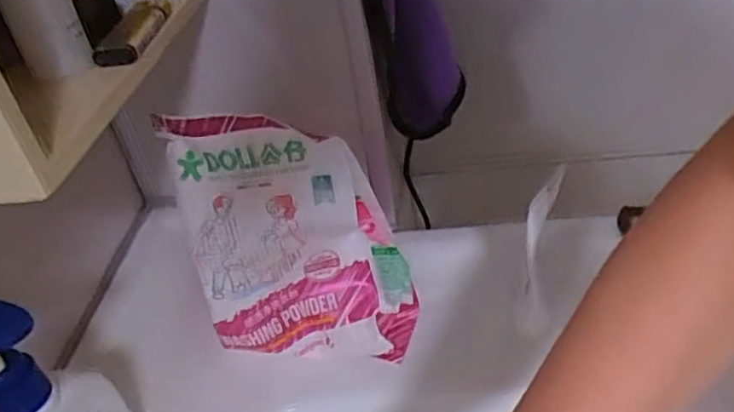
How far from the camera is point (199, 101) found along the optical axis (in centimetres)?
59.5

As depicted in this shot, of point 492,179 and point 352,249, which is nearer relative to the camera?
point 352,249

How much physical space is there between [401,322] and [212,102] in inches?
10.37

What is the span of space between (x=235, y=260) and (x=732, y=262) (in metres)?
0.31

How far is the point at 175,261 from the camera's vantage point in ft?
1.83

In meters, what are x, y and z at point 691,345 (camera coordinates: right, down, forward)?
(0.144, 0.062, 0.277)

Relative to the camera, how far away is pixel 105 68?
0.35 metres

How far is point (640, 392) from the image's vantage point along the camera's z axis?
0.900ft

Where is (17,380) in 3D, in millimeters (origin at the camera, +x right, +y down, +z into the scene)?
(-171, 86, 326)

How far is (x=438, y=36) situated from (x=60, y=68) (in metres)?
0.44

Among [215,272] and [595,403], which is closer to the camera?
[595,403]

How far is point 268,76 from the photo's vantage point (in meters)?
0.59

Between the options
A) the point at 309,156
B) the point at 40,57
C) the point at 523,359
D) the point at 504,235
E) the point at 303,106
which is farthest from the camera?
the point at 303,106

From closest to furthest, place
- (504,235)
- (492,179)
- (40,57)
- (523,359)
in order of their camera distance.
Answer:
(40,57)
(523,359)
(504,235)
(492,179)

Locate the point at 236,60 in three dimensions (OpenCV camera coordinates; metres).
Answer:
(-0.110, -0.124, 0.558)

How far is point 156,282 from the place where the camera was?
0.54m

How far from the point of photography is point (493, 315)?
1.733ft

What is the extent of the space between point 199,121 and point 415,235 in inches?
8.97

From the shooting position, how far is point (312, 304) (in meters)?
0.51

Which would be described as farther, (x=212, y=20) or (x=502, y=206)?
(x=502, y=206)

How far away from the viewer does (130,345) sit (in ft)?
1.64

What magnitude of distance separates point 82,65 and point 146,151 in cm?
23.0

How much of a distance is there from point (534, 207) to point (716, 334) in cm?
16.1
